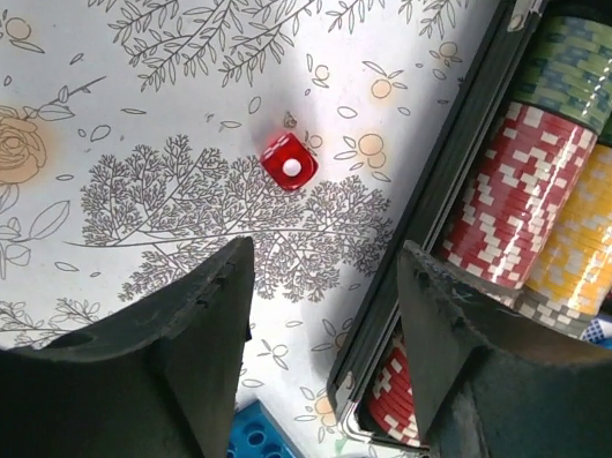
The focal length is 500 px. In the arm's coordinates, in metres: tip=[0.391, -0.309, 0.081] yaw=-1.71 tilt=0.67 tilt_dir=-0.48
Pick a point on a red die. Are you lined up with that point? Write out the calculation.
Red die: at (289, 163)
Where the gripper would land if it went straight down: (283, 192)
Error right in the picture ≈ 0.000 m
Error up in the picture ≈ 0.017 m
Picture right, in the arm's axes = (cos(yaw), sin(yaw)) = (cos(-1.71), sin(-1.71)) = (-0.139, -0.990)
Picture up, in the arm's axes = (-sin(yaw), cos(yaw)) = (0.990, -0.139)
Move = error right · picture right + error up · picture up = 0.000 · (-0.139, -0.990) + 0.017 · (0.990, -0.139) = (0.017, -0.002) m
Target = tip + move = (0.391, -0.309) + (0.017, -0.002) = (0.408, -0.311) m
Length of the move = √(0.017² + (-0.002)²) = 0.017 m
Lined up (within 0.02 m)? 0.017 < 0.02, so yes
